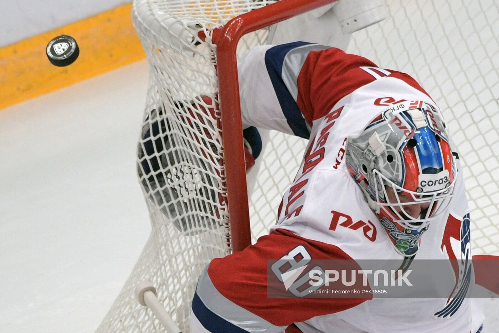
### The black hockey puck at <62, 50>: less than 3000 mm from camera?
yes

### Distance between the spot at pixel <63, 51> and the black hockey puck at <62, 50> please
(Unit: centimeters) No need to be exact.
It's about 1 cm.

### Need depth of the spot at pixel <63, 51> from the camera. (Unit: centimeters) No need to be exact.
About 207 cm.

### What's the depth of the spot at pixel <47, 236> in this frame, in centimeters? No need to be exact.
Depth: 198 cm.

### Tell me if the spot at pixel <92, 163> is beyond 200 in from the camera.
no

